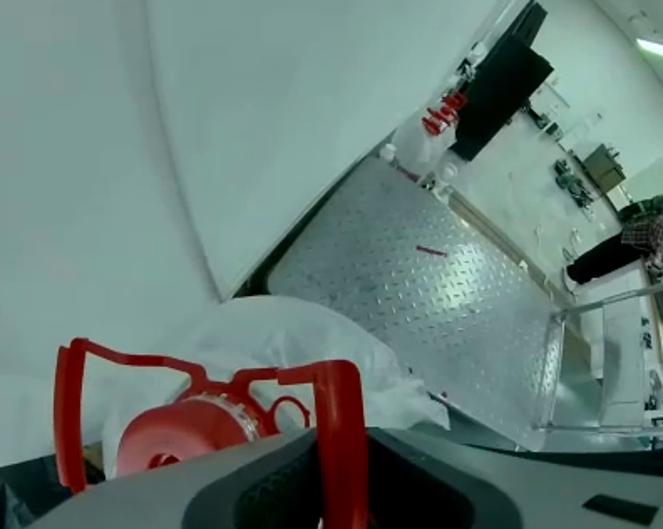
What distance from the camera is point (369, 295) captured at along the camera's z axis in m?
0.654

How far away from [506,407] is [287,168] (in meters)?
0.907

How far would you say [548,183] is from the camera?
275.8cm

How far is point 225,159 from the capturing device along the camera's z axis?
32.8 centimetres

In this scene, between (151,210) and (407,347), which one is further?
(407,347)

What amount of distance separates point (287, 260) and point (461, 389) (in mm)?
596

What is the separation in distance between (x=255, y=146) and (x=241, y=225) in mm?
151

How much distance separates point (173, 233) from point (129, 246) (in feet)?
0.209

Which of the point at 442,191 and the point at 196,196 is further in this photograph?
the point at 442,191

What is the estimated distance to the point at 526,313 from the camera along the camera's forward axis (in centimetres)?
79.6

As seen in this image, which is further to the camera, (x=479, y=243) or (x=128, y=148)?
(x=479, y=243)

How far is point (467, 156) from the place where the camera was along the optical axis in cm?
205.2

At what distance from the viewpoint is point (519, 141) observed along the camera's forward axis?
119.21 inches

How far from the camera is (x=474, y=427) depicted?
0.592m

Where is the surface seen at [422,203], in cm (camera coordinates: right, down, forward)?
(32.0, -22.3, 86.8)

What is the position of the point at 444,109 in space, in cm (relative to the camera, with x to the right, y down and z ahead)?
(64.6, -93.7, 133.6)

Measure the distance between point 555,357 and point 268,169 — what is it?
117.3 cm

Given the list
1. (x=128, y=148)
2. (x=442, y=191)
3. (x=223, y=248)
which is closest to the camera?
(x=128, y=148)

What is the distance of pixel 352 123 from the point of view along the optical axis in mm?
656

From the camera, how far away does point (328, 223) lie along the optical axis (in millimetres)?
720

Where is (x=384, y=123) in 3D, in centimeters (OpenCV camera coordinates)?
(19.5, -55.0, 92.2)

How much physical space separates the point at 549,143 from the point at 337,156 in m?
5.656

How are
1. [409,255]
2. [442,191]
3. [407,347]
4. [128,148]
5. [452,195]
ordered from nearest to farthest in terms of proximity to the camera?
[128,148] < [407,347] < [409,255] < [442,191] < [452,195]
